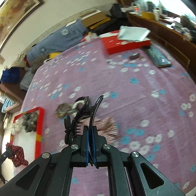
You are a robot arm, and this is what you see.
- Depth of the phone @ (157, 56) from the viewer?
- Around 30 cm.
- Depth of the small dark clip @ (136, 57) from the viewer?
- Around 35 cm.
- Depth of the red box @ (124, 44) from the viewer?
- Around 37 cm.
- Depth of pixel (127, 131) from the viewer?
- Around 22 cm.
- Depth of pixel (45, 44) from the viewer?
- Around 134 cm.
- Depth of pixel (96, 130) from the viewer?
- Around 11 cm.
